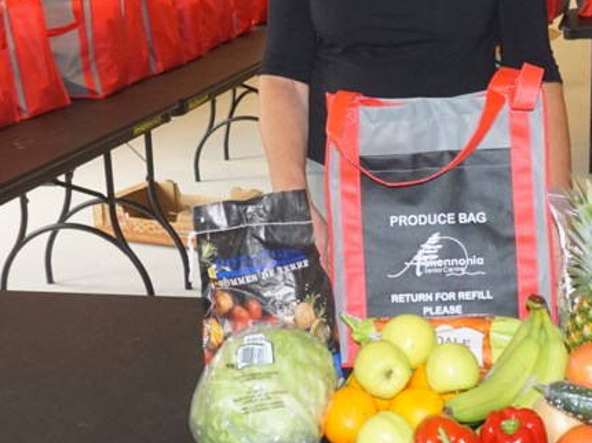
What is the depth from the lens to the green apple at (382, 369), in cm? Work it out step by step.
Edge pixels: (356, 353), (406, 386)
Actual span across the line of sight ≈ 6.8 cm
Span in the image = √((406 - 356)² + (386 - 353)²) = 60 px
Focal length ≈ 1020 px
Distance from the camera = focal length · actual span / span in the image = 1020 · 6.8 / 60 = 115.6 cm
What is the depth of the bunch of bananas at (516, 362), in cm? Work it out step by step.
Edge pixels: (542, 298), (448, 417)
Actual span across the line of sight ≈ 17.3 cm
Span in the image = √((542 - 448)² + (417 - 298)²) = 152 px
Distance from the camera = focal length · actual span / span in the image = 1020 · 17.3 / 152 = 116.1 cm
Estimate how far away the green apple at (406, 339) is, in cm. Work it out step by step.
Edge pixels: (386, 322), (427, 358)
Actual span across the line of sight ≈ 6.6 cm
Span in the image = √((427 - 386)² + (358 - 322)²) = 55 px
Distance from the camera = focal length · actual span / span in the image = 1020 · 6.6 / 55 = 122.4 cm
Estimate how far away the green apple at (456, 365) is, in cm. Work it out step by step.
Edge pixels: (424, 368), (480, 368)
Actual span across the line of sight ≈ 6.6 cm
Span in the image = 480 - 424 = 56 px
Distance from the camera = focal length · actual span / span in the image = 1020 · 6.6 / 56 = 120.2 cm
